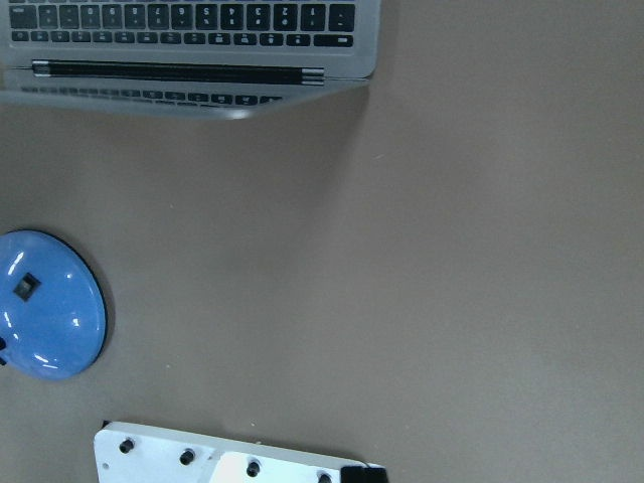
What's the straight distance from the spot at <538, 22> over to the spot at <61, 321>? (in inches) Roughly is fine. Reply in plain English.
The vector from the spot at <538, 22> to the spot at <61, 321> has a length of 17 inches.
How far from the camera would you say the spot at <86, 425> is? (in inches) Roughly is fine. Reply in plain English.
The camera sees the spot at <86, 425> at a depth of 18 inches.
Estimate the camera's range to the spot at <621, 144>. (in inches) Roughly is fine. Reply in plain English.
Looking through the camera, the spot at <621, 144> is about 11 inches away.
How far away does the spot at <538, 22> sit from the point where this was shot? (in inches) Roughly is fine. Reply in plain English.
The distance between the lens and the spot at <538, 22> is 11 inches.
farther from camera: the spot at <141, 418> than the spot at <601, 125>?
Yes.
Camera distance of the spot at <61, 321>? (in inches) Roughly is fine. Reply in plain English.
In camera coordinates, the spot at <61, 321> has a depth of 16 inches.
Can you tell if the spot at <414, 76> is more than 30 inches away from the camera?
No.
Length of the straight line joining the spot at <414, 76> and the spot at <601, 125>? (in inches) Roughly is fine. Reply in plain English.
Straight-line distance, the spot at <414, 76> to the spot at <601, 125>: 5 inches.
